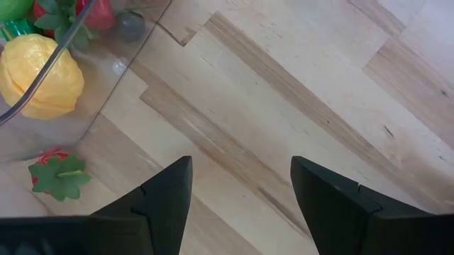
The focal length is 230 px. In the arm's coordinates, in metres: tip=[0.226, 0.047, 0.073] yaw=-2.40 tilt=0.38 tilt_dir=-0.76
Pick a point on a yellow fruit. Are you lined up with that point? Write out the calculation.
Yellow fruit: pixel (27, 52)
Going straight down, the gripper lands at: (241, 151)
Offset right in the picture ≈ -0.143 m
Offset up in the picture ≈ 0.069 m
Picture right, in the arm's axes = (cos(yaw), sin(yaw)) = (cos(-2.40), sin(-2.40)) = (-0.737, -0.675)
Picture up, in the arm's axes = (-sin(yaw), cos(yaw)) = (0.675, -0.737)
Move = offset right · picture right + offset up · picture up = -0.143 · (-0.737, -0.675) + 0.069 · (0.675, -0.737) = (0.152, 0.046) m
New position = tip + move = (0.226, 0.047) + (0.152, 0.046) = (0.378, 0.093) m
Length of the move = √(0.152² + 0.046²) = 0.159 m
Lined up (within 0.02 m)? 0.159 ≥ 0.02, so no
